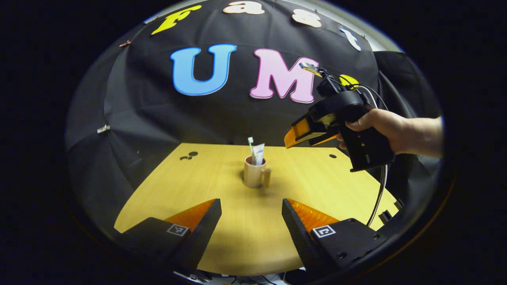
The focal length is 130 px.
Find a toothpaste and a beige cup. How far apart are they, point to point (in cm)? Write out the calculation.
Toothpaste: at (258, 155), depth ≈ 41.0 cm
Beige cup: at (256, 175), depth ≈ 42.2 cm
Gap in the image plane ≈ 7.9 cm
Depth gap = 42.2 - 41.0 = 1.2 cm
Straight-line distance = √(gap in the image plane² + depth gap²) = √(7.9² + 1.2²) = 8.0 cm
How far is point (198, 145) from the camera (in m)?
0.713
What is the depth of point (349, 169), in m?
0.579
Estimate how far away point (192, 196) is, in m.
0.359
